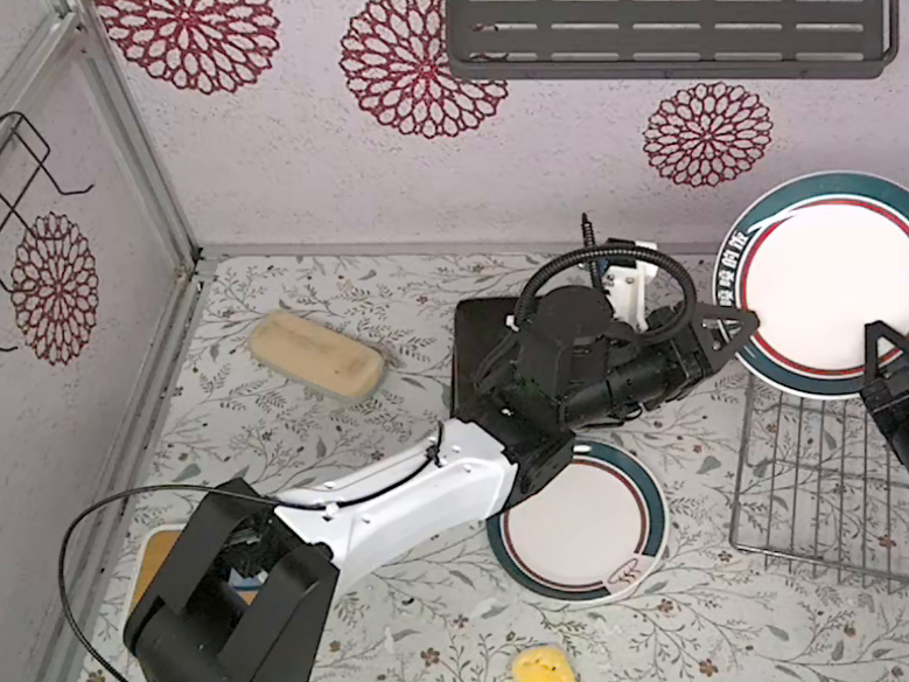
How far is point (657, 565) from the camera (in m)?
0.93
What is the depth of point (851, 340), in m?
0.73
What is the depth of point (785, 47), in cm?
95.2
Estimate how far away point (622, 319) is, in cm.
74.9
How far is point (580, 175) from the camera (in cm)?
119.0
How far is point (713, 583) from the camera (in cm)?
92.9
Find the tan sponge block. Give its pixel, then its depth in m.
(295, 347), 1.076 m
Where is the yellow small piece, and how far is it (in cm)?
(545, 673), 84.1 cm
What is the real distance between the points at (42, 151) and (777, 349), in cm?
74.0
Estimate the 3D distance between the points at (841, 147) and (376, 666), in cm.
86.1
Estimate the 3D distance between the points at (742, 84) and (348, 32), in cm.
48.6
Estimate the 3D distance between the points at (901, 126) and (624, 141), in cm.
35.9
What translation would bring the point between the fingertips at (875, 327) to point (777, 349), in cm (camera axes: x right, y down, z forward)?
-8.0, 1.9, 1.4
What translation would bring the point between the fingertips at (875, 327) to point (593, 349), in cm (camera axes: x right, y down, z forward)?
-24.4, 1.7, -10.4
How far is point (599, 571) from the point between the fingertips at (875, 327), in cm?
38.8
